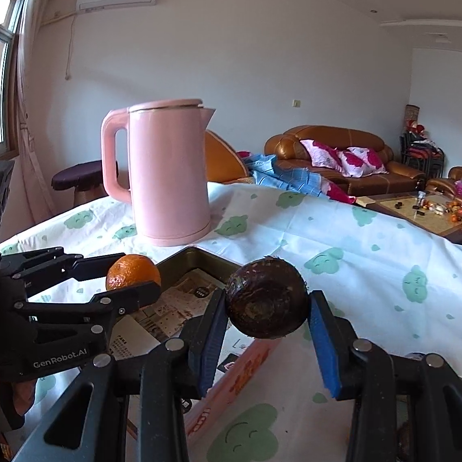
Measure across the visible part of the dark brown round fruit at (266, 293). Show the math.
Physical size ≈ 3.8 cm
Edge pixels: (259, 259), (275, 338)
Apparent size = sqrt((275 - 259)^2 + (338 - 259)^2) = 81 px
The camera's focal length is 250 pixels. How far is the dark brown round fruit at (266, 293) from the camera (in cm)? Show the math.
Distance from the camera = focal length * physical size / apparent size = 250 * 3.8 / 81 = 11.7 cm
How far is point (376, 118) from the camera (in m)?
3.323
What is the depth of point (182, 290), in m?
0.292
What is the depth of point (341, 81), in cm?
280.2
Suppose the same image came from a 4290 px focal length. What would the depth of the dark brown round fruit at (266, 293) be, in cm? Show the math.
Distance from the camera = focal length * physical size / apparent size = 4290 * 3.8 / 81 = 201.3 cm
